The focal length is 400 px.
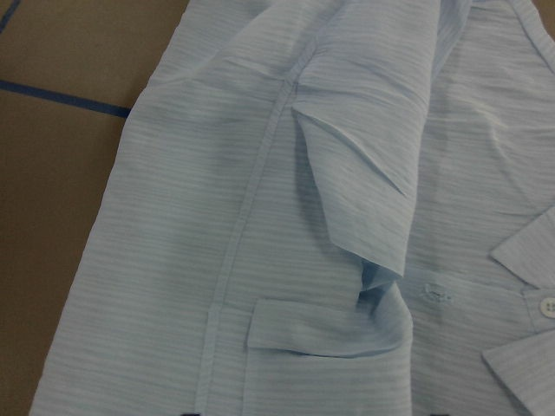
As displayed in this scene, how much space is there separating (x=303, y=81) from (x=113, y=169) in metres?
0.170

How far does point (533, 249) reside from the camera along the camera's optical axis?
0.261 m

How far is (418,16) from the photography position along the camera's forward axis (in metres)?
0.335

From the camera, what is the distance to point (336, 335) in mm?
260

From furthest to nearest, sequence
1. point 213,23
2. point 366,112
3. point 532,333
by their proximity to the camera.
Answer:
point 213,23
point 366,112
point 532,333

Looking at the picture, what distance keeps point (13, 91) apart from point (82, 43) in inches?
3.10

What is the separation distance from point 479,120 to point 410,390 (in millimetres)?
199

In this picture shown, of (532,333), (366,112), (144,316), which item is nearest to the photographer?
(532,333)

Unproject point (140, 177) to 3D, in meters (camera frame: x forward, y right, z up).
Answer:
(0.317, -0.109, 0.023)

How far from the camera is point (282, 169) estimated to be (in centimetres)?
30.8

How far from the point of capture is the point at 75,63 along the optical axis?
0.378 m

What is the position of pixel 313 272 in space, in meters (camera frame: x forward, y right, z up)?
(0.275, 0.024, -0.045)

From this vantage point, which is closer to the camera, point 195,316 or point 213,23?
point 195,316

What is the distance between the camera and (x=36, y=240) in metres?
0.320

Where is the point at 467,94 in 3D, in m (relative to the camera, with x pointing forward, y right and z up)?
(0.310, 0.146, 0.087)

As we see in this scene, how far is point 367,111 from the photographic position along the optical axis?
30.4 cm

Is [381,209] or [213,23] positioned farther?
[213,23]

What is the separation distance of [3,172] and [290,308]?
276 mm

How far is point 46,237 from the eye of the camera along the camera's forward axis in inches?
12.58

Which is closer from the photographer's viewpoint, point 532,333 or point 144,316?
point 532,333

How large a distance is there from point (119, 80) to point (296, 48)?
0.162 metres

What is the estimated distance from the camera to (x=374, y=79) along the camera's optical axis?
31.7 centimetres

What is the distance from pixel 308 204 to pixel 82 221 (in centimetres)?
18.1
